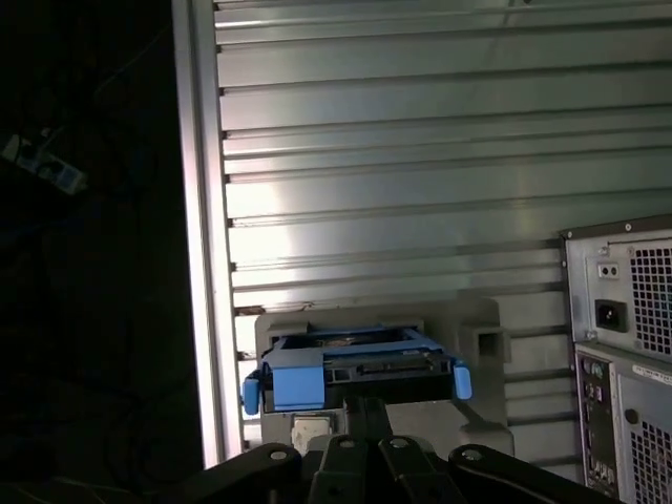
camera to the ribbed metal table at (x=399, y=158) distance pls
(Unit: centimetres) The ribbed metal table at (x=399, y=158) sits about 37.5 cm away.
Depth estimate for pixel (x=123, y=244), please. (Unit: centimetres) About 116.7 cm.
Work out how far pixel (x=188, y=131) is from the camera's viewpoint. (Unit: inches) Maybe 14.5 in.
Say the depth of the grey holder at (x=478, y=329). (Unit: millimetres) Looks like 330 mm.
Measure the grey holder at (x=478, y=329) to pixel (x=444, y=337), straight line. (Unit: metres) It comes to 0.044 m.
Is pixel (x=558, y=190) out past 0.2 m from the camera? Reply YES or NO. YES
